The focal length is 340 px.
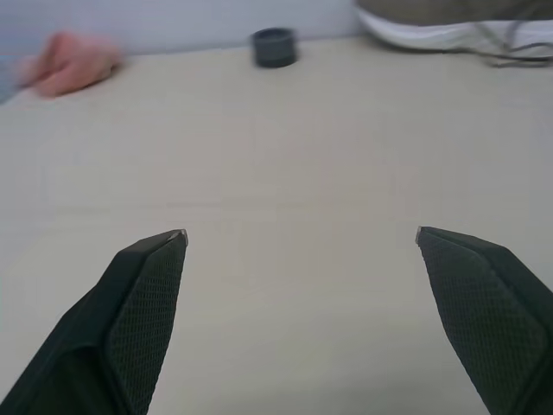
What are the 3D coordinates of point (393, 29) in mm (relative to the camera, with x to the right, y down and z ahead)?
(151, -232, 435)

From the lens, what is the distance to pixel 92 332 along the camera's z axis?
5.8cm

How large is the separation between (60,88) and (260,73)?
27.7 centimetres

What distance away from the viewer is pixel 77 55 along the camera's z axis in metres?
0.466

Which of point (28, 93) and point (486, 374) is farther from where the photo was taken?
point (28, 93)

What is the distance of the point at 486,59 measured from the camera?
39.9 centimetres

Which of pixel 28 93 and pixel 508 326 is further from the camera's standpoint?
pixel 28 93

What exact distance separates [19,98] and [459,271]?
0.577 m

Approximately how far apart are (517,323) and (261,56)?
1.518ft

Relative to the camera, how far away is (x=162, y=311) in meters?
0.081

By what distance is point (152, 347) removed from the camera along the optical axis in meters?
0.074

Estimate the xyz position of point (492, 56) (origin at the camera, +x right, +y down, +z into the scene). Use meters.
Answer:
(0.258, -0.183, 0.402)

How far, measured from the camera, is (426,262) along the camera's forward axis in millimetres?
99

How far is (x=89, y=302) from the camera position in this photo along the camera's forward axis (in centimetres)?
6.4

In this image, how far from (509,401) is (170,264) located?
8.0 centimetres

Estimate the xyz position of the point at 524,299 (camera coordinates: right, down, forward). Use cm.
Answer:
(4.6, 1.7, 6.2)

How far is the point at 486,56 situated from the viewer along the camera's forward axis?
1.327 ft

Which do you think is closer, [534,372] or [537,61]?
[534,372]

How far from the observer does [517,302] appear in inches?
2.46

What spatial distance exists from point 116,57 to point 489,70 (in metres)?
0.511
